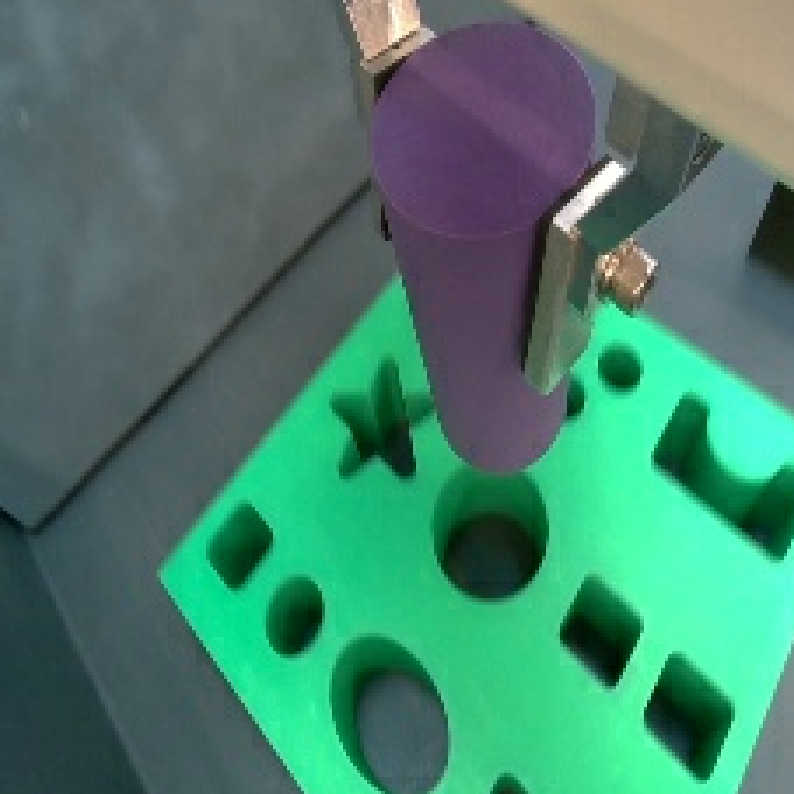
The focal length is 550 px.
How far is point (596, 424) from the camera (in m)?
0.265
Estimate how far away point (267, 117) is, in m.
0.379
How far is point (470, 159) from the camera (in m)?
0.117
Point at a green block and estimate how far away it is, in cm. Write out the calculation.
Position in the image: (676, 533)
Edges: (233, 480), (774, 681)
Apparent span = √((774 - 233)² + (681 - 480)²) = 577 px
True span ≈ 24.5 cm
Depth = focal length × true span / apparent span = 550 × 24.5 / 577 = 23.4 cm
